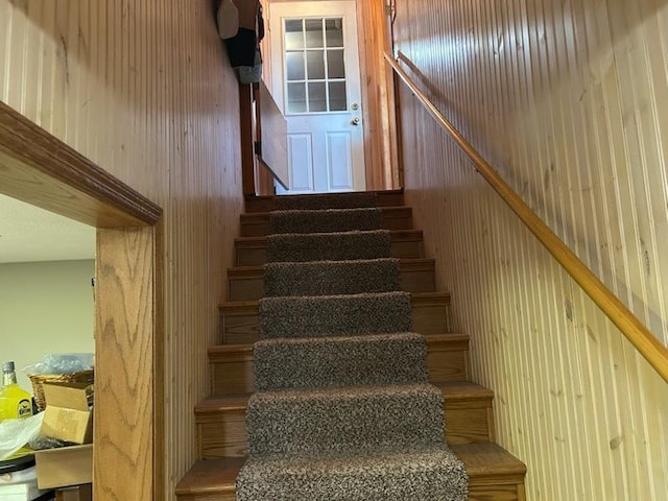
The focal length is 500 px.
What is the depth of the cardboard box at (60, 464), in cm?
176.8
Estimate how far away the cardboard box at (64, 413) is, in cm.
176.6
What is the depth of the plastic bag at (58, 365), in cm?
198.2
